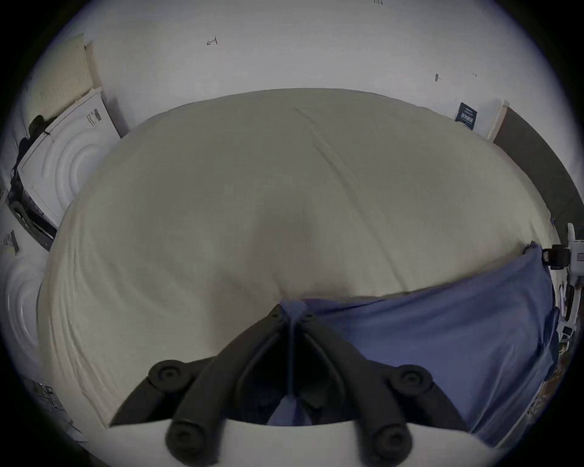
How far away does the surface at column 352, row 153 sit from the point where this was shot? Give it in cm. Return JSON. Answer: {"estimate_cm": 21.1}
Is the surface at column 215, row 115 at less than 73 centimetres from the camera? Return JSON. Answer: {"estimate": true}
What's the length of the vector from the surface at column 352, row 153 to the surface at column 356, row 168? Give it in cm. Return JSON. Answer: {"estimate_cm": 3.3}
